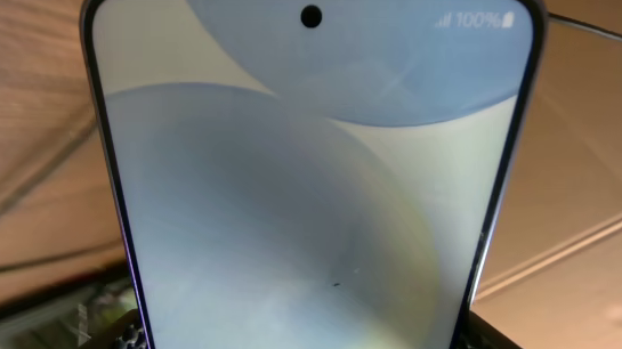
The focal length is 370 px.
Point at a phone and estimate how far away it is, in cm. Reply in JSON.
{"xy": [309, 113], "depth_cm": 6.4}
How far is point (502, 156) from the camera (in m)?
0.07
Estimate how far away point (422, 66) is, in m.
0.06
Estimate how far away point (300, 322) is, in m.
0.09
